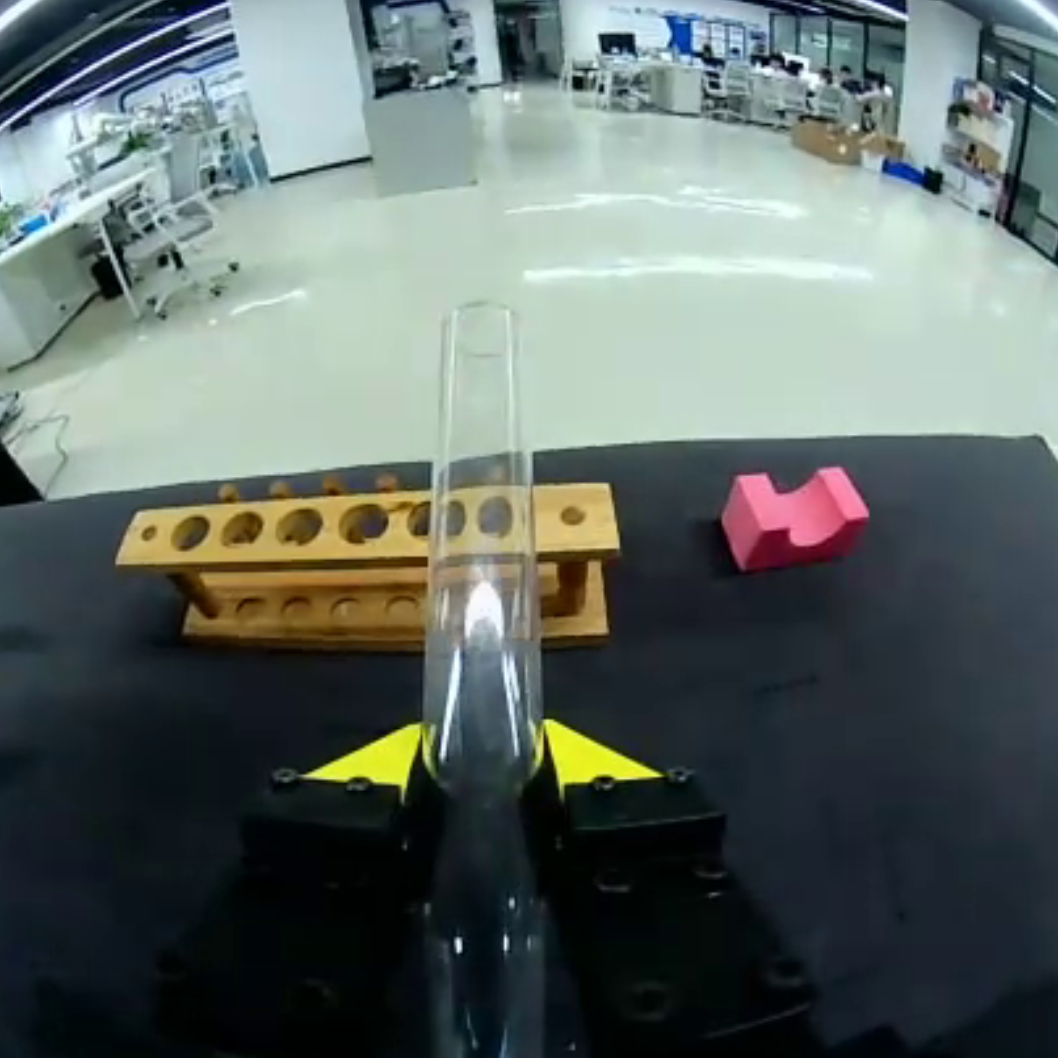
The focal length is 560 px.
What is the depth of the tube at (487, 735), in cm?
9.7
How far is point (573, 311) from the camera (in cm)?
204.1
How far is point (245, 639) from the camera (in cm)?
28.2
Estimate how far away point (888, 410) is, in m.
1.603
